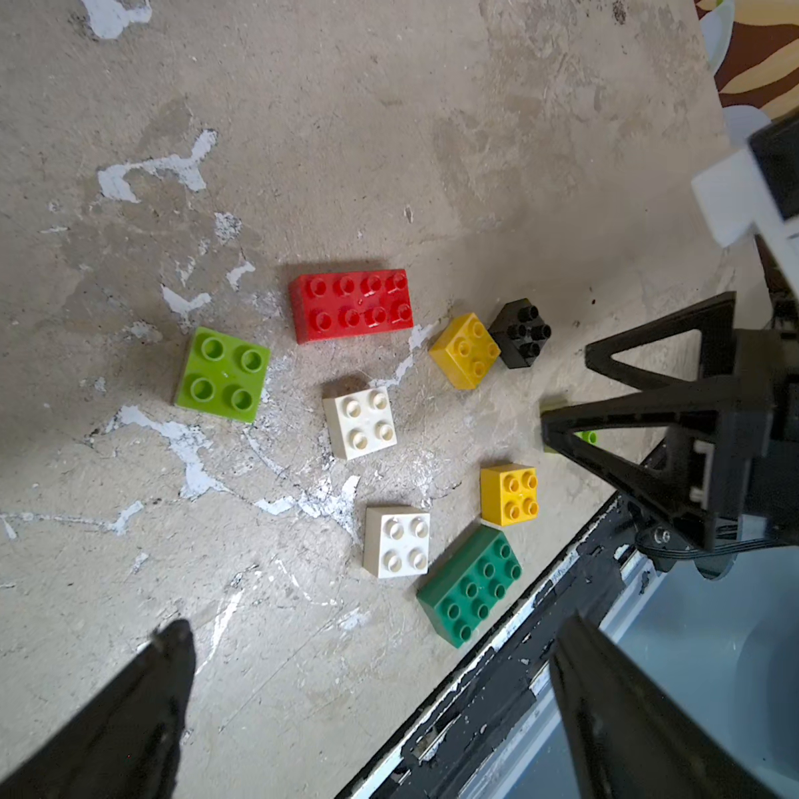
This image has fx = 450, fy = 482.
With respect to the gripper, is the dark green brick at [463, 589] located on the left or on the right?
right
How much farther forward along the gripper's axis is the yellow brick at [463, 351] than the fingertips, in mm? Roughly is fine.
192
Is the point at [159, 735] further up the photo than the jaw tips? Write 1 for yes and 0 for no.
0
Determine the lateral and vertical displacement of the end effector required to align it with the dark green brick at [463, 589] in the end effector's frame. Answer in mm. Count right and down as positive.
47, 131
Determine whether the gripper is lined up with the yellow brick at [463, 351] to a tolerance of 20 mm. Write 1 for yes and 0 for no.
0
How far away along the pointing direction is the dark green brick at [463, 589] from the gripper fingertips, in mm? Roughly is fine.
126
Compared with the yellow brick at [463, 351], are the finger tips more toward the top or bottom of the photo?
bottom
